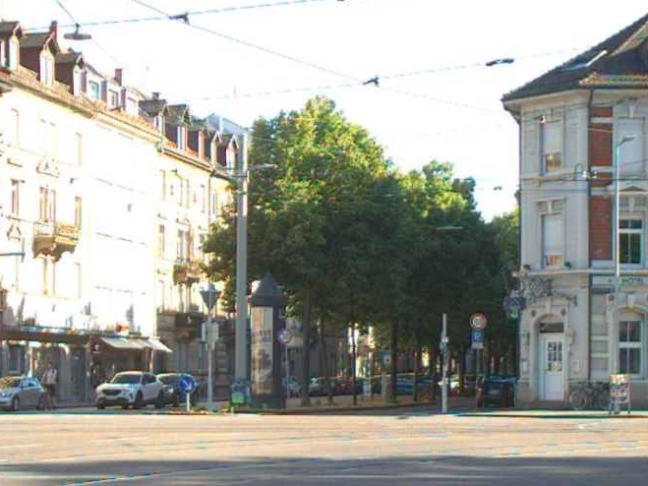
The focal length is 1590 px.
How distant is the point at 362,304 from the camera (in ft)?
262

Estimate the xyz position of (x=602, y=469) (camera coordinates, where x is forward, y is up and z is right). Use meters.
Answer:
(21.56, -2.93, 3.76)

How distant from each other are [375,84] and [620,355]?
121ft

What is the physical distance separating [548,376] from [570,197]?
6.41 metres

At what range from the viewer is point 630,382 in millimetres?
58018

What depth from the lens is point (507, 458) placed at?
2358 centimetres

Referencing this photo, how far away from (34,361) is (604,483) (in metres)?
62.5

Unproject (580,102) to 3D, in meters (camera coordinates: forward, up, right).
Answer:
(58.82, 4.82, 9.32)

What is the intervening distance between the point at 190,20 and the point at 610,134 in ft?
134

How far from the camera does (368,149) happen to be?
70538mm

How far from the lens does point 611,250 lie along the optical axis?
192ft

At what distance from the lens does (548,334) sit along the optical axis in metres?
59.7

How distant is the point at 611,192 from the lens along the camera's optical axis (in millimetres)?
58466

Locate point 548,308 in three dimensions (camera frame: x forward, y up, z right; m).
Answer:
(59.30, -2.33, 8.32)

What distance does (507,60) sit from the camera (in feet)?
75.4

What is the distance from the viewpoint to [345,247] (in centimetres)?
6878
